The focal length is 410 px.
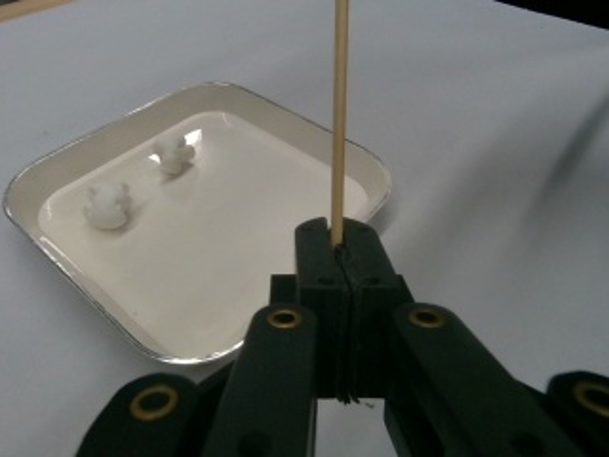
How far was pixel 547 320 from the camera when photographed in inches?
7.27

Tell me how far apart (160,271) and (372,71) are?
230 millimetres

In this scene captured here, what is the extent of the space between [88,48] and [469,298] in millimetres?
333

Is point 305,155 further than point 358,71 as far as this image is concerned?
No

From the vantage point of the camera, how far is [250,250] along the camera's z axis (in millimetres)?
198

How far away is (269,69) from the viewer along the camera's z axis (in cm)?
31.7

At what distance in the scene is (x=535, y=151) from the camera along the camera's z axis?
26.5 cm

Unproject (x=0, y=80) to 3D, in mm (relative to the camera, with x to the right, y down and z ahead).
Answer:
(-219, -106, 287)

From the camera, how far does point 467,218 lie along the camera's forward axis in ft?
0.733

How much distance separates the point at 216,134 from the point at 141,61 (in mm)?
116

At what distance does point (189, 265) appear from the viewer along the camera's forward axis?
7.47 inches

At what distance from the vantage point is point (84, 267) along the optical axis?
0.609 ft

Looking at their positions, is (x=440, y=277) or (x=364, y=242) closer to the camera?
(x=364, y=242)

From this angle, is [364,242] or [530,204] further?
[530,204]

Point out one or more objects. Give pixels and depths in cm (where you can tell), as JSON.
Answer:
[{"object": "thin wooden skewer", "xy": [339, 115], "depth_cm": 10.0}, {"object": "white tray", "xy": [58, 259]}]

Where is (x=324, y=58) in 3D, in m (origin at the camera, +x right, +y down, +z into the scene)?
(0.016, -0.138, 0.334)

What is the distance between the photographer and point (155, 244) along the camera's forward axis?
19.7 cm

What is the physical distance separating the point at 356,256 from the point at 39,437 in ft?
0.441
